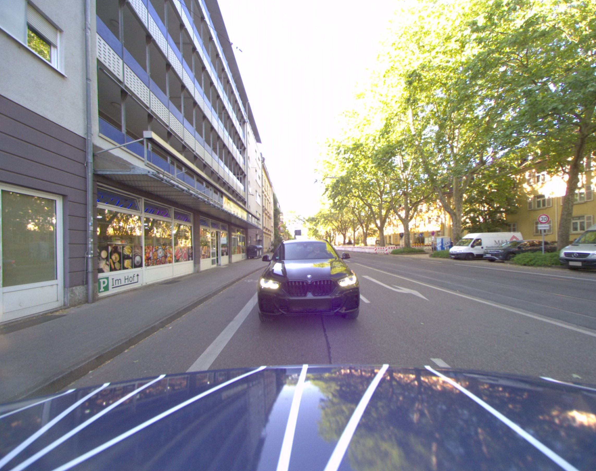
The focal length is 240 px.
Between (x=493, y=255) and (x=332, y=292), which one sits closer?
(x=332, y=292)

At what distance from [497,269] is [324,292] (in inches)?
587

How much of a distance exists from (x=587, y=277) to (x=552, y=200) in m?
21.4

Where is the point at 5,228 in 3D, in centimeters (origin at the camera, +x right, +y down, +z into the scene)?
(-518, -11, 441)

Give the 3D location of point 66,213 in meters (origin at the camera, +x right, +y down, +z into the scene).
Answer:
(-5.01, -0.46, 5.36)

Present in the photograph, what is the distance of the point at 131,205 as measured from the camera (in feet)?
27.9

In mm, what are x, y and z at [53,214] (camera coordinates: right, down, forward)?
(-5149, -437, 5234)

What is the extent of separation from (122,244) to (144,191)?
11429 mm

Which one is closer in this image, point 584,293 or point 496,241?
point 584,293

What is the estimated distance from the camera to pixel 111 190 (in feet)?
22.1

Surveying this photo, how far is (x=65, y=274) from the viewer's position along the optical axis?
529cm

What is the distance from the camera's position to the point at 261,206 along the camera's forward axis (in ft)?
117

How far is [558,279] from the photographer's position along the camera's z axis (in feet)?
30.8

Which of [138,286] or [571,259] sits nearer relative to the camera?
[138,286]

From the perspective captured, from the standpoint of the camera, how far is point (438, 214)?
45055mm

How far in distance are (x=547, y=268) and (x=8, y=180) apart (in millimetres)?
21567

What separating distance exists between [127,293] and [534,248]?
948 inches

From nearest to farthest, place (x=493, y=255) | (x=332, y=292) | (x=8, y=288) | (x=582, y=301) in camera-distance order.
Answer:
(x=332, y=292) → (x=8, y=288) → (x=582, y=301) → (x=493, y=255)

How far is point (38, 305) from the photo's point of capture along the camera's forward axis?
4.82m

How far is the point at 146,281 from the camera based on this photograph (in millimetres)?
8244

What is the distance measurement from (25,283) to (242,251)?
60.1ft

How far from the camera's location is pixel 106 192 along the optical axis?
21.9 ft

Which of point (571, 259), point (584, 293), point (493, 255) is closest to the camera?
point (584, 293)
